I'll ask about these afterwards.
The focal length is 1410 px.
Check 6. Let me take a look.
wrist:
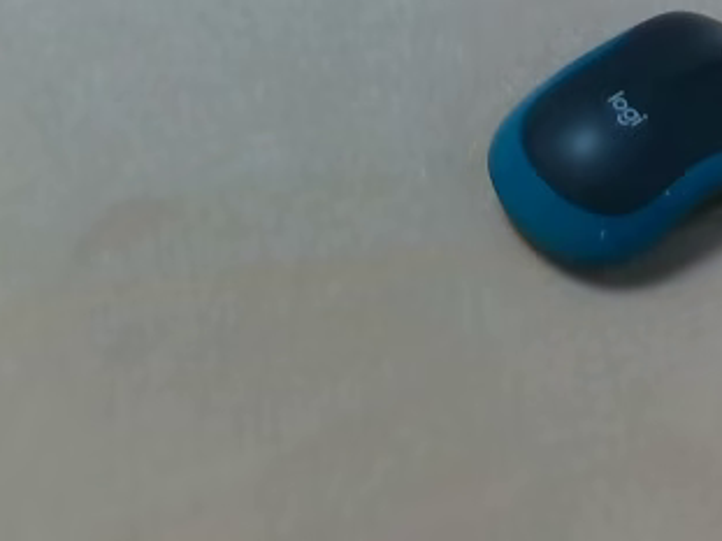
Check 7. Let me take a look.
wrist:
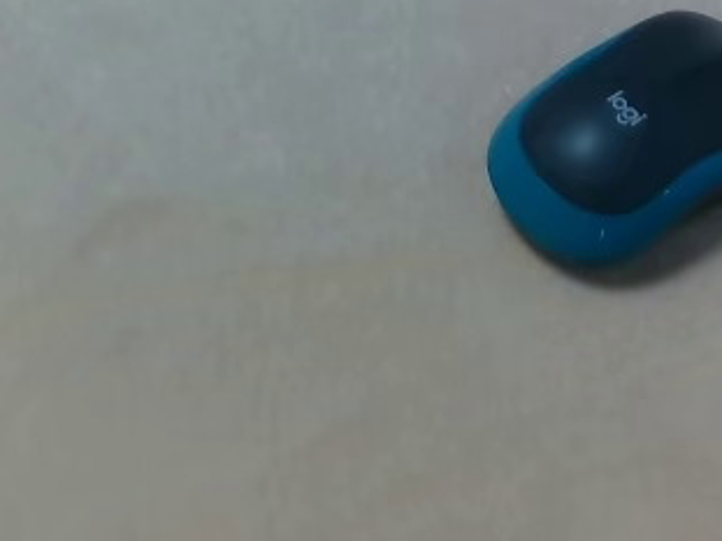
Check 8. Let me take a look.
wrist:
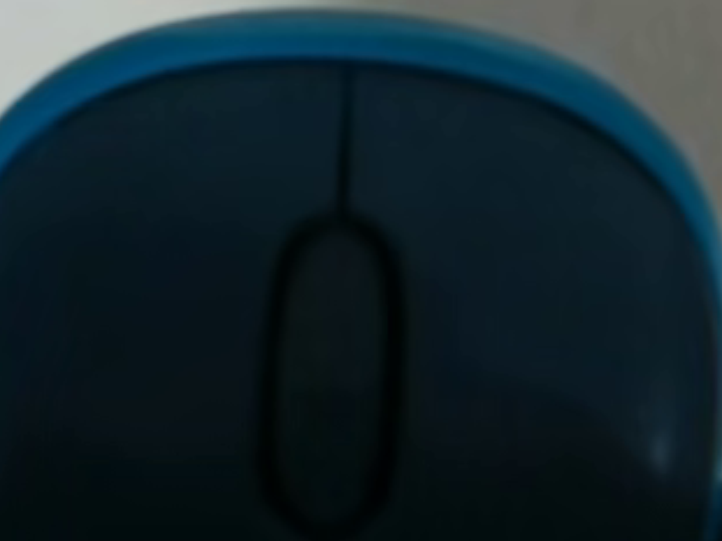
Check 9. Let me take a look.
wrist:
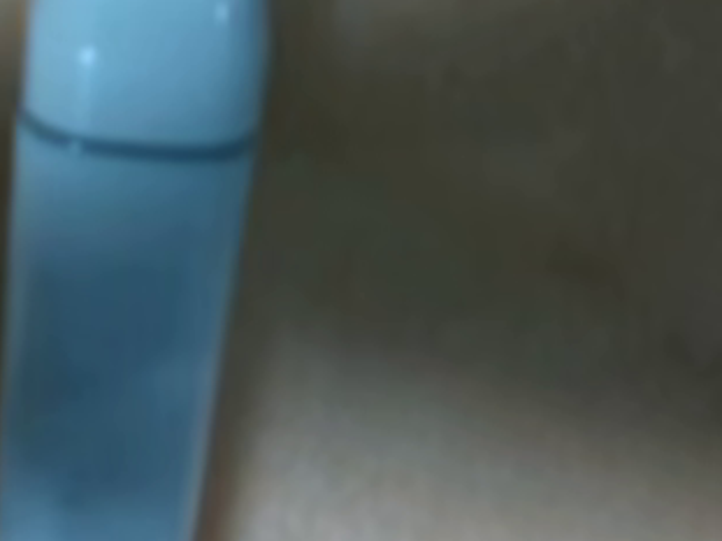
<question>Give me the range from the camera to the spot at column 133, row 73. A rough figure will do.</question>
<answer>From the viewpoint of this photo, the spot at column 133, row 73 is 99 mm away.</answer>
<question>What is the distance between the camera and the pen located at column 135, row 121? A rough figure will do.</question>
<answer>The pen located at column 135, row 121 appears at a camera distance of 100 mm.</answer>
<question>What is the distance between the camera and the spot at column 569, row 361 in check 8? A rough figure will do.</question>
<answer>From the lens, the spot at column 569, row 361 in check 8 is about 99 mm away.</answer>
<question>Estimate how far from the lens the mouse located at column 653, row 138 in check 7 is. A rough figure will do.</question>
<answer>The z-distance from the camera to the mouse located at column 653, row 138 in check 7 is 386 mm.</answer>
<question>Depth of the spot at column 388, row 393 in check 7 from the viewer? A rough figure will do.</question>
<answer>The z-distance from the camera to the spot at column 388, row 393 in check 7 is 380 mm.</answer>
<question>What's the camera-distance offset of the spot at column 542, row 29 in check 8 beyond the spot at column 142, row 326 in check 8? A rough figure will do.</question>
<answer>Relative to the spot at column 142, row 326 in check 8, the spot at column 542, row 29 in check 8 is further back by 79 mm.</answer>
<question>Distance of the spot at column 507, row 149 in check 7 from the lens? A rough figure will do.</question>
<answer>The distance from the camera to the spot at column 507, row 149 in check 7 is 400 mm.</answer>
